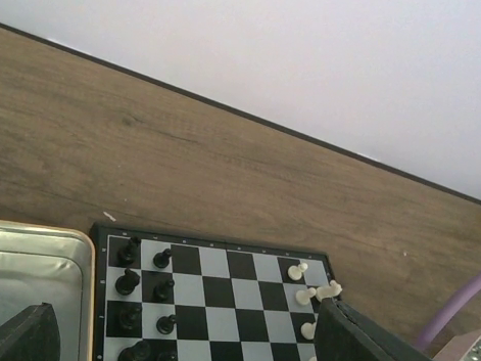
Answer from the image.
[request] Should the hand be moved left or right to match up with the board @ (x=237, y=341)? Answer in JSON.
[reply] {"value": "right"}
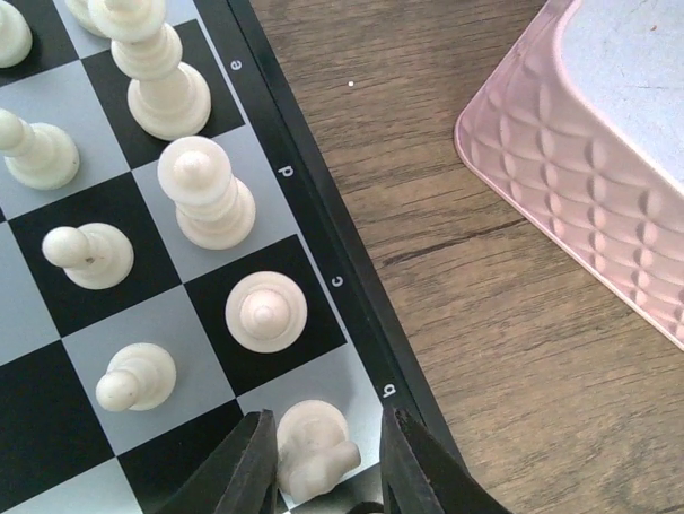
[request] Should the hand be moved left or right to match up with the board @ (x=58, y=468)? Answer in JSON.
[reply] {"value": "left"}
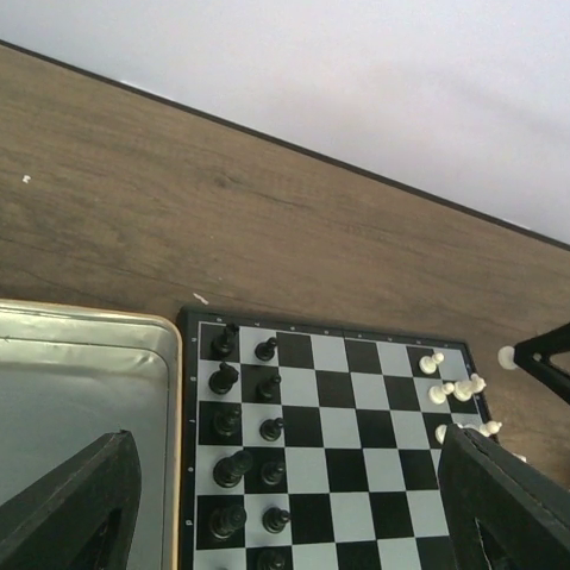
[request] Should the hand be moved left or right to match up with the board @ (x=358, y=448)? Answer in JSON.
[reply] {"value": "right"}
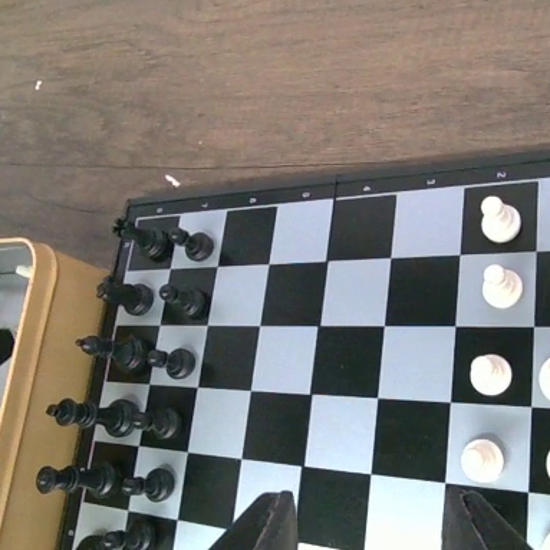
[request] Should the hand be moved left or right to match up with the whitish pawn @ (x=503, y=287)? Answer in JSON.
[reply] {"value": "right"}
